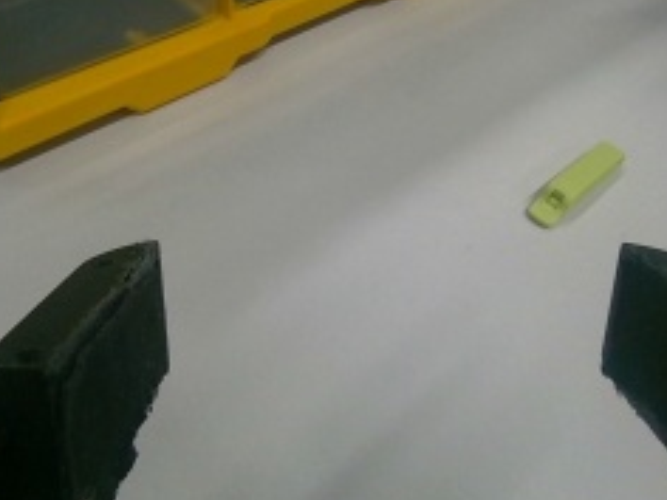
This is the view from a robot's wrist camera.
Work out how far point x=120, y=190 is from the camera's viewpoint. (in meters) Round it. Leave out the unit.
0.26
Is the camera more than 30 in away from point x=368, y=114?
No.
